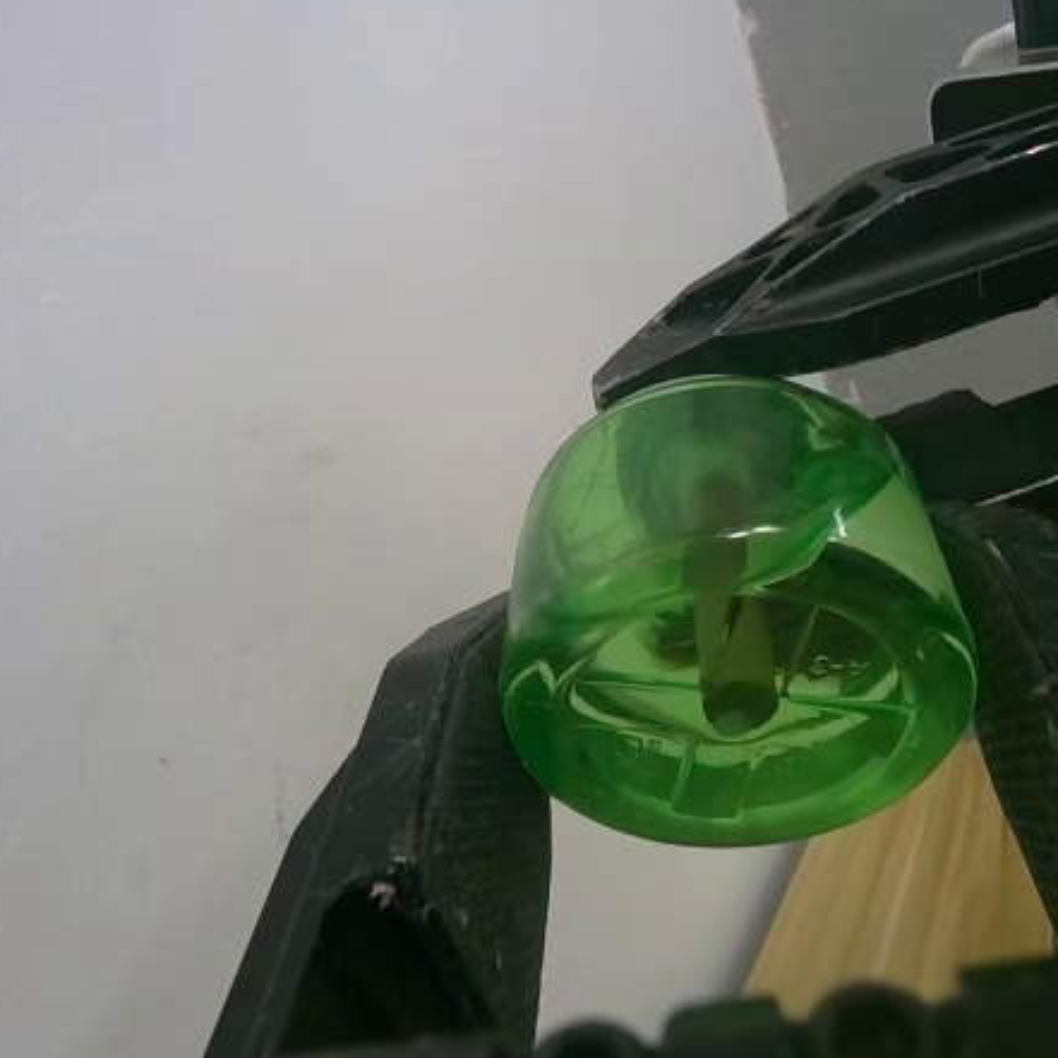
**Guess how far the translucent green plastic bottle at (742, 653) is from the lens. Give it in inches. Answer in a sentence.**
The translucent green plastic bottle at (742, 653) has a depth from the camera of 3.3 inches.

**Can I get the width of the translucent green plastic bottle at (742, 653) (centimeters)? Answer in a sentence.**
The true width of the translucent green plastic bottle at (742, 653) is 3.9 centimeters.

